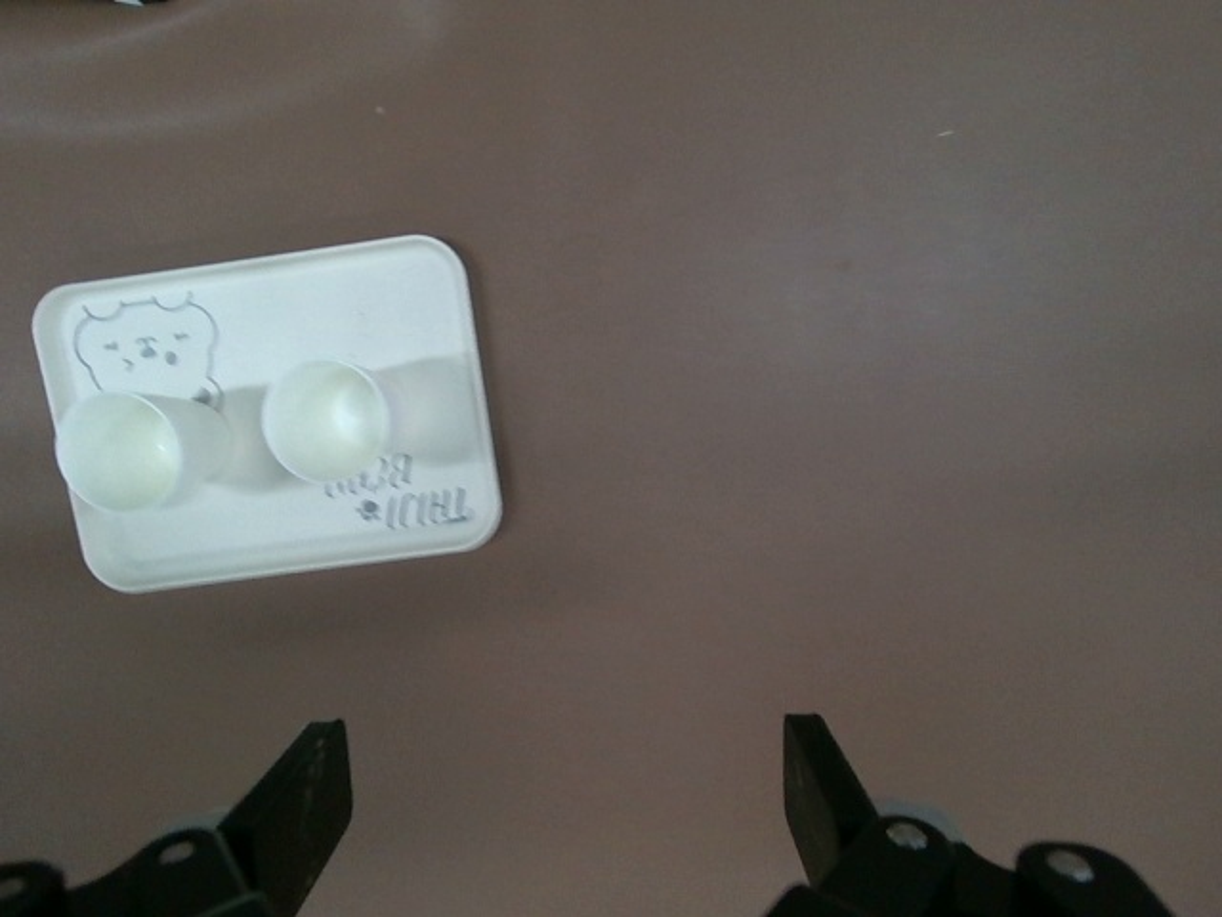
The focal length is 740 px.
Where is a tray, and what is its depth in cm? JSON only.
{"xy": [214, 333], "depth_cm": 52.4}
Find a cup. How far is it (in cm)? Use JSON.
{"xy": [128, 449], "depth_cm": 45.2}
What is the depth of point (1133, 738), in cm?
54.5
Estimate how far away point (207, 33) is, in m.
0.498
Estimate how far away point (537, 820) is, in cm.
56.5
